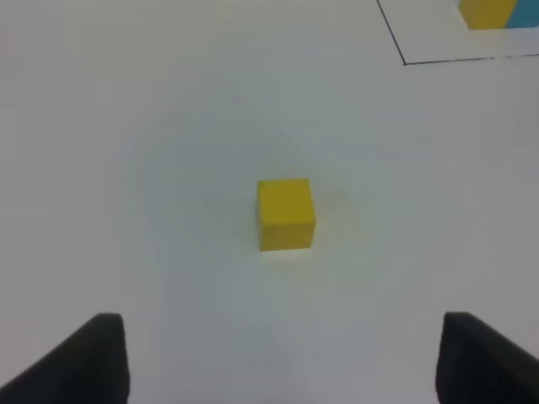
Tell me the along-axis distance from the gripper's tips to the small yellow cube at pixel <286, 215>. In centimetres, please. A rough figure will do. Around 23 cm.
